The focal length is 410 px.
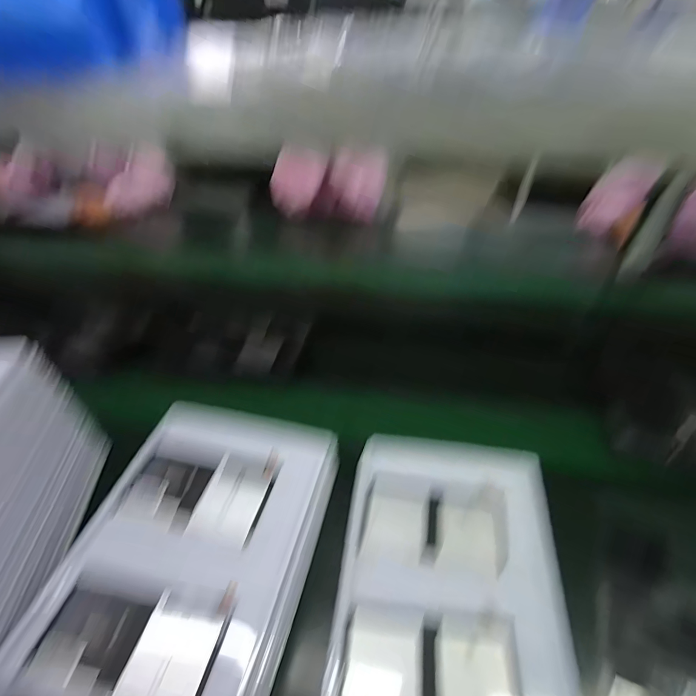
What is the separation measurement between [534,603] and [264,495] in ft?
1.084

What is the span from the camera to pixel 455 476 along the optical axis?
534mm

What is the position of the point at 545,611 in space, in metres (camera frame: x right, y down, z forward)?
(0.215, 0.286, 0.410)

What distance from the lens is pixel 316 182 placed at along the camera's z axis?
1333mm

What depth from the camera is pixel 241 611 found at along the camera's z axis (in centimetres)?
39.1

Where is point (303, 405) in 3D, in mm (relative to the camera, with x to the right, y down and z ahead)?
(-79, 109, 742)

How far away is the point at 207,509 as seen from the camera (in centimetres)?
47.3

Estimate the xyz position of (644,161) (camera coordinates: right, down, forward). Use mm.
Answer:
(850, -526, 1176)

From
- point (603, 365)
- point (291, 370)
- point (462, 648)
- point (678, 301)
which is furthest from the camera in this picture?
point (603, 365)

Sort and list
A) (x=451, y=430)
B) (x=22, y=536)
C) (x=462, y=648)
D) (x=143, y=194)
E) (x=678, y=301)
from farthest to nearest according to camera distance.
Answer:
(x=143, y=194) > (x=451, y=430) > (x=678, y=301) > (x=22, y=536) > (x=462, y=648)

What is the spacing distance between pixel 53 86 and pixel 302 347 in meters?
1.152

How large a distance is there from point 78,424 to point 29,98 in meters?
1.182

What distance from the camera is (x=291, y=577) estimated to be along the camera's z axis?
16.76 inches

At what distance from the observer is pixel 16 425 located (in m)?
0.453

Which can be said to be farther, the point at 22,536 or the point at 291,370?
the point at 291,370

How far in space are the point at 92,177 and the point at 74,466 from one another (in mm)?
1167

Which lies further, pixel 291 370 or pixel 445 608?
pixel 291 370

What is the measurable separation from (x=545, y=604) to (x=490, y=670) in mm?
93

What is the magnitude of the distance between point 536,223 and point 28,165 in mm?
2546

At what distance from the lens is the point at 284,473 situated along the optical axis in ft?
1.647

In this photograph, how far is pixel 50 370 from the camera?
0.512 metres

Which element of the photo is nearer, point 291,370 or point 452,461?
point 452,461

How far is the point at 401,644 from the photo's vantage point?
399 mm
